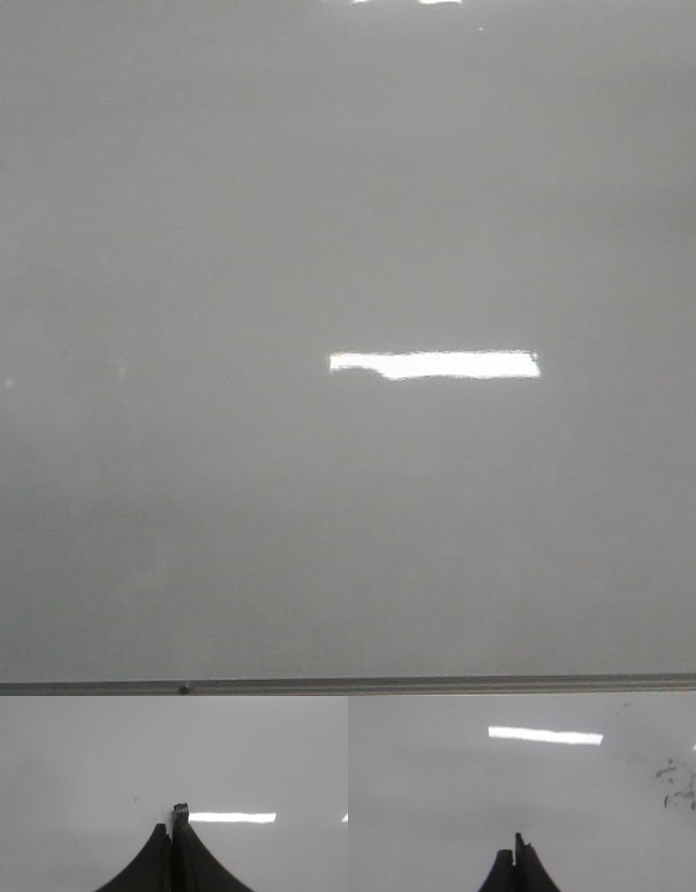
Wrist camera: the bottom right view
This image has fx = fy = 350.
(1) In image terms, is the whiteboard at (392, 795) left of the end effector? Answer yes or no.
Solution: yes
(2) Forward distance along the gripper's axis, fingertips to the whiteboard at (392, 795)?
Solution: 265 mm forward.
